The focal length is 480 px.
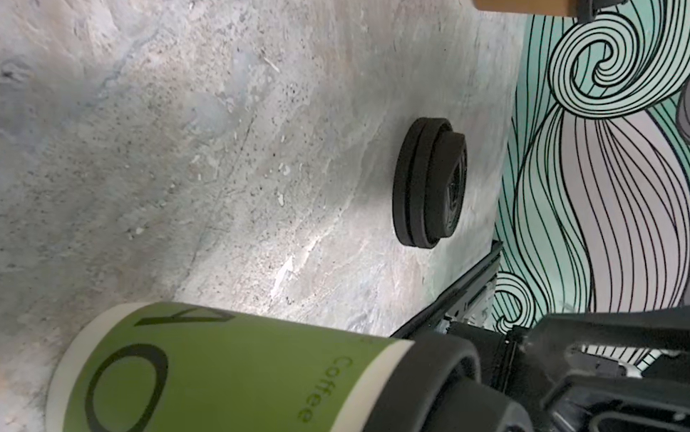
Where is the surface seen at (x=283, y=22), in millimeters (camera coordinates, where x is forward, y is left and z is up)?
(217, 27, 74)

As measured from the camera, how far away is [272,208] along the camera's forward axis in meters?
0.223

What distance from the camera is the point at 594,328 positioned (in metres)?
0.169

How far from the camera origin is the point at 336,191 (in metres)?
0.276

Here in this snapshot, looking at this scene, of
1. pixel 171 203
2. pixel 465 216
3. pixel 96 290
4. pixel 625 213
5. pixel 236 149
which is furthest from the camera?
pixel 625 213

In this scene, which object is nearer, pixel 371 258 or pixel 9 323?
pixel 9 323

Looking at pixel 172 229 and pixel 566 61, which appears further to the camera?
pixel 566 61

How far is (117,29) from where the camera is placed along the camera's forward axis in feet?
0.481

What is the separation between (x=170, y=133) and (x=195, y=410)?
9.4cm

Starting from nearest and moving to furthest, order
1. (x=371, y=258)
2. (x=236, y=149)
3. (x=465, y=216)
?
(x=236, y=149)
(x=371, y=258)
(x=465, y=216)

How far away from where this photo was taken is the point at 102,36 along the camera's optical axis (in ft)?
0.468

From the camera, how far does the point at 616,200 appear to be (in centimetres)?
67.6

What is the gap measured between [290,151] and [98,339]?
12.2 cm

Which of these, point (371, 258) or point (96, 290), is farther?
point (371, 258)

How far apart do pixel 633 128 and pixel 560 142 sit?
82 millimetres

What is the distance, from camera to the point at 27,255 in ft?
0.412

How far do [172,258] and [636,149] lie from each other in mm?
659

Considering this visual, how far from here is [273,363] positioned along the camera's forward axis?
11.0cm

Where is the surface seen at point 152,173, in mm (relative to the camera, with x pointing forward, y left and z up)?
(162, 65, 12)

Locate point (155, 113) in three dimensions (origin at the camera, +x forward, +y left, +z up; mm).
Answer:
(161, 63, 30)

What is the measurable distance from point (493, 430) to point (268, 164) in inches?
5.98

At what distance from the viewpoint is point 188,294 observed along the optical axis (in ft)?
0.591
